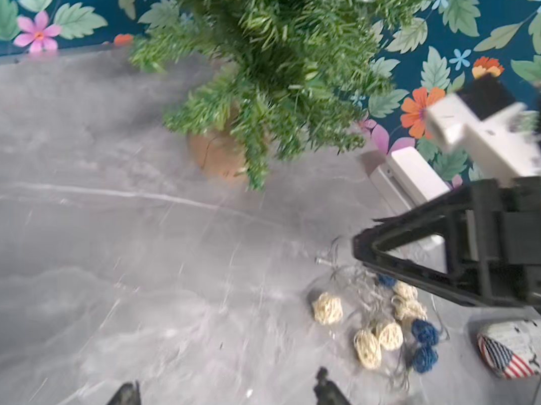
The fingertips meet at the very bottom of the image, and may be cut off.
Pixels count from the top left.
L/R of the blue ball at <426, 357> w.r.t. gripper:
right
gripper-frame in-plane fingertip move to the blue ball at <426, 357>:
right: 22.0 centimeters; down: 22.9 centimeters
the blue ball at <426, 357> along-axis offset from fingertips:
20.9 centimeters
